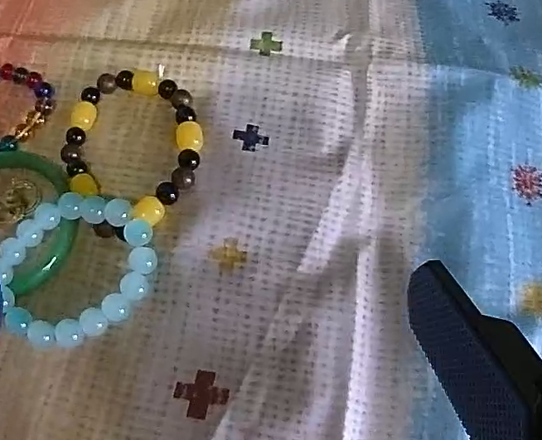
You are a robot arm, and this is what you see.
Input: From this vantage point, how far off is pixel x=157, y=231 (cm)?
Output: About 21.3 cm from the camera.
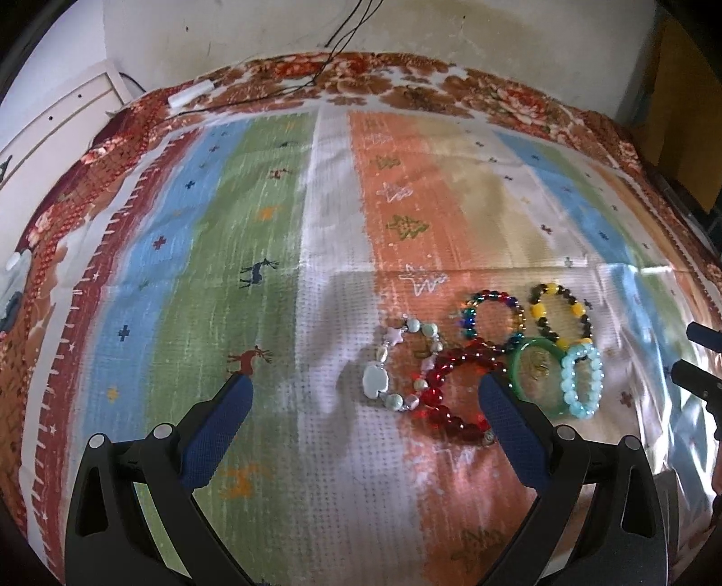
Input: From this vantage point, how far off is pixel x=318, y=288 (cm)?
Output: About 22.3 cm from the camera.
